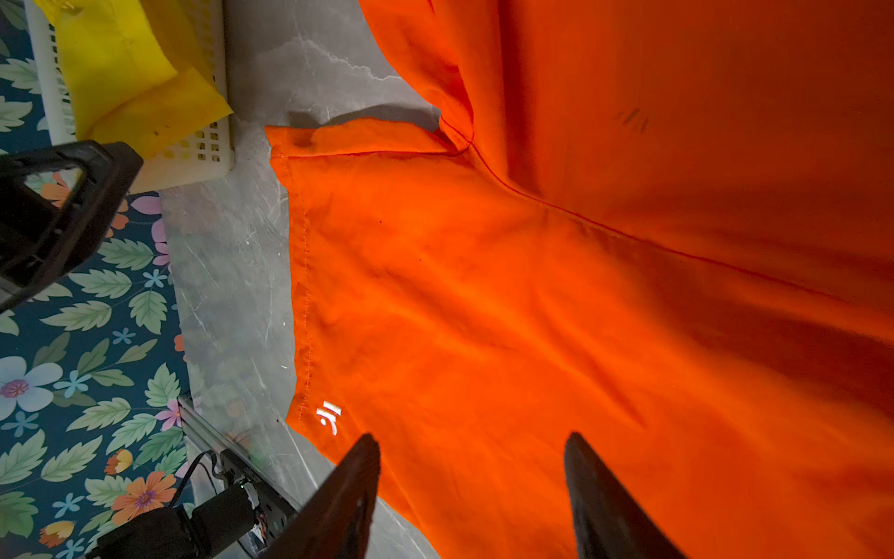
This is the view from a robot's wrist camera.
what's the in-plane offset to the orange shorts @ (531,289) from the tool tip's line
1.4 inches right / 0.2 inches up
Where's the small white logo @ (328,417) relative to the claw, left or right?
Left
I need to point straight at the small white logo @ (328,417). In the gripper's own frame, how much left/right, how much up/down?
5.4 inches left / 7.0 inches down
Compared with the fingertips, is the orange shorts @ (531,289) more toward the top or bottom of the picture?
Top
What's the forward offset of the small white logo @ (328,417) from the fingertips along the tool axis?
~6.2 inches
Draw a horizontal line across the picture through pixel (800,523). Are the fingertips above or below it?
Above
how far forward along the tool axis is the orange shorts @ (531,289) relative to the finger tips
~3.2 inches
